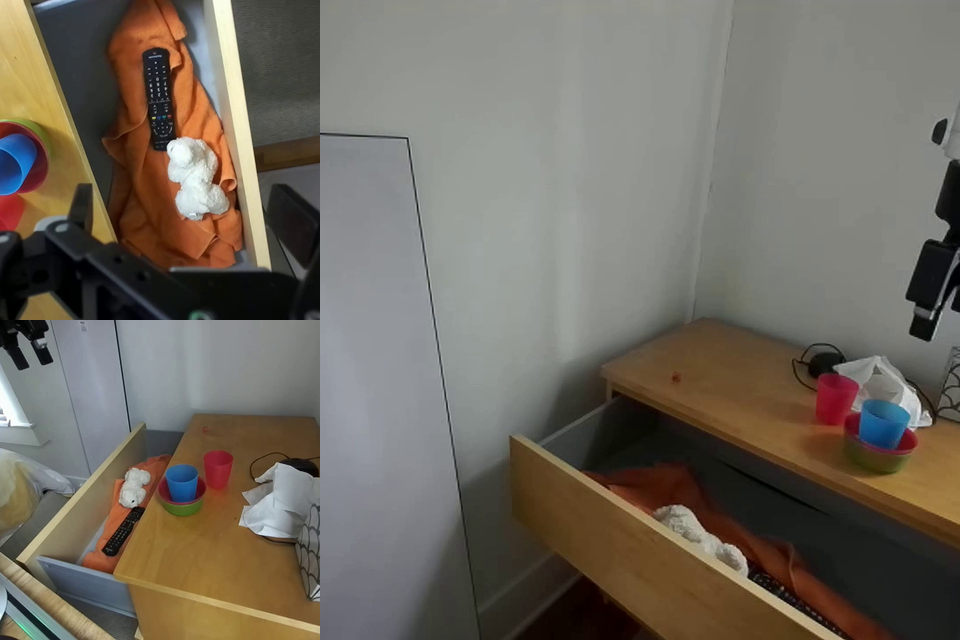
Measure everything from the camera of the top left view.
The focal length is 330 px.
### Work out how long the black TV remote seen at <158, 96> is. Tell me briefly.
Looks like 211 mm.

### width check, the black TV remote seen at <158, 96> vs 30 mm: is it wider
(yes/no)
yes

